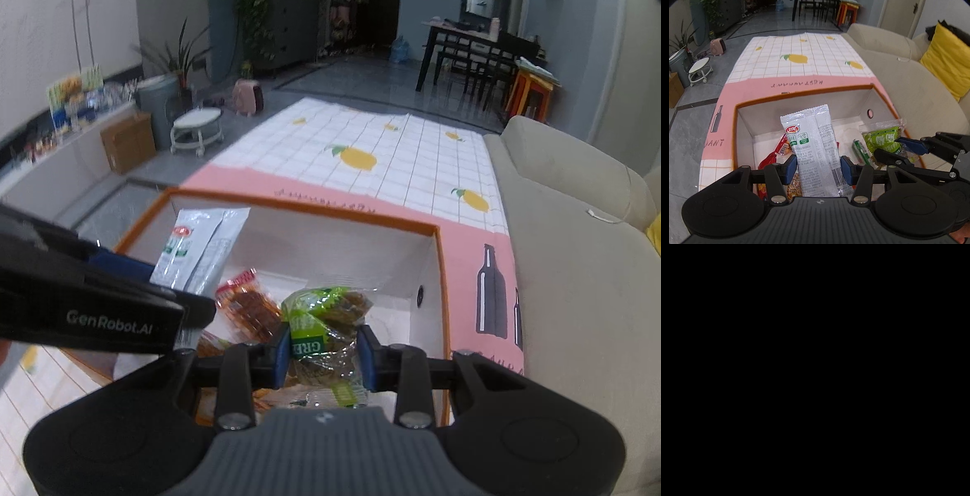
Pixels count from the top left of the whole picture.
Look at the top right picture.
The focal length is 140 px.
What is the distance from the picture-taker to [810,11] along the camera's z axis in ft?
9.883

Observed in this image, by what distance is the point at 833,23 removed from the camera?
2344 millimetres

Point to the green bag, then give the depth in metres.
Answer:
(882, 139), 0.158 metres

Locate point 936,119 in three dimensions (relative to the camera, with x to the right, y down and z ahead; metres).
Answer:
(0.474, -0.026, 0.427)

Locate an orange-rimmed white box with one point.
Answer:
(800, 90)

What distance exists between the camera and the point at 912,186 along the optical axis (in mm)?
61

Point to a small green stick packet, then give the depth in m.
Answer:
[861,151], 0.293 m

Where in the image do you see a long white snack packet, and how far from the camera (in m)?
[814,142], 0.152 m

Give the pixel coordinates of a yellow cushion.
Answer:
(947, 64)

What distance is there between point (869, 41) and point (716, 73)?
137.8cm

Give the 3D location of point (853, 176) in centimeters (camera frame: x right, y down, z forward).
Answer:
(2.6, 4.0, 10.4)

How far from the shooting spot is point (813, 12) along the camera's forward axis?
2.681 metres

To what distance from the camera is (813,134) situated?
0.506 feet

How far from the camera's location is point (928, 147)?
0.129m

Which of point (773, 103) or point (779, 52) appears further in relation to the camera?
point (779, 52)

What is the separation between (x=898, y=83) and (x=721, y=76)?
1.409 metres

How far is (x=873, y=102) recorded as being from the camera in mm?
302

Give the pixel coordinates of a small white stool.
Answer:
(700, 70)

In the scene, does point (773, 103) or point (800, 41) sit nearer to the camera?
point (773, 103)

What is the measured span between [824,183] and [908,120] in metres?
0.402

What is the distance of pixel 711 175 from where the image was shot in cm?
23.4

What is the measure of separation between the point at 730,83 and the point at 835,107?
0.385 m

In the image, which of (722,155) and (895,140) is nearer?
(895,140)
